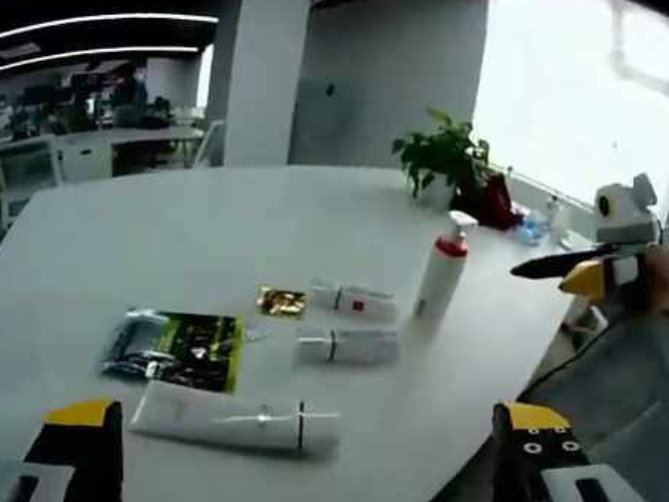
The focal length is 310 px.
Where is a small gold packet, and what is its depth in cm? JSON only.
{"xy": [277, 302], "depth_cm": 43.6}
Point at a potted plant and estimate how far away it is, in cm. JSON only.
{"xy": [441, 162], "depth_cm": 95.7}
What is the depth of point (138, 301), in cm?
39.0
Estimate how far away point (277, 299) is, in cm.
44.1
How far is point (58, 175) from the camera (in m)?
1.345
